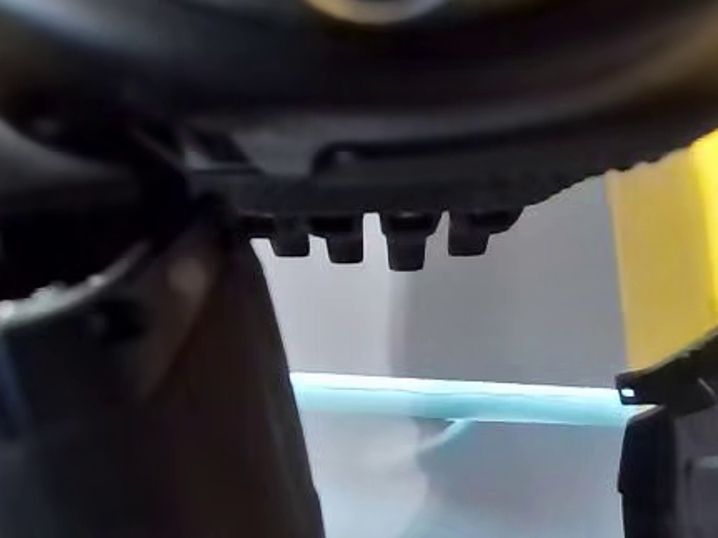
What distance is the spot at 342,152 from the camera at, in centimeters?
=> 5.4
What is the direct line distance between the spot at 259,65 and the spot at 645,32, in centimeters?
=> 3.5
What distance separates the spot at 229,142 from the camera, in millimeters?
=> 52
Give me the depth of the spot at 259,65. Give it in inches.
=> 1.9
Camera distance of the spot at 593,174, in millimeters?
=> 61
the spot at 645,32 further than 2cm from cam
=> yes
